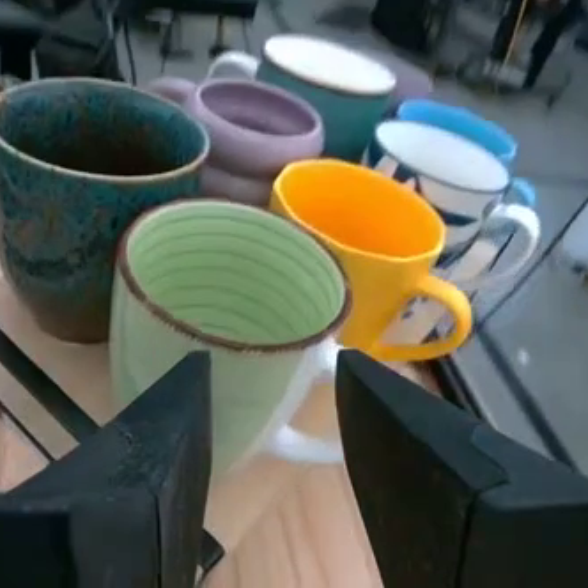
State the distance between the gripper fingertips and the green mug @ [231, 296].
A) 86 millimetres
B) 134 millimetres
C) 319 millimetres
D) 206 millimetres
B
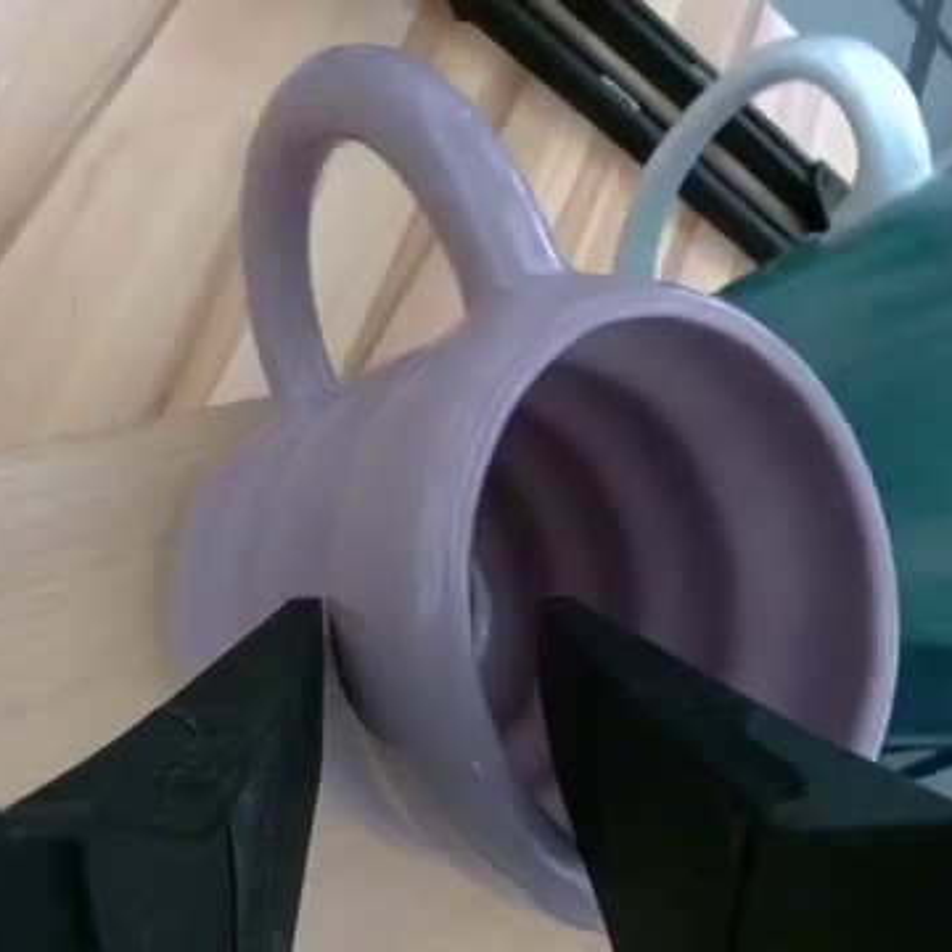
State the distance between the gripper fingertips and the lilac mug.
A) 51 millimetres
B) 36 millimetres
A
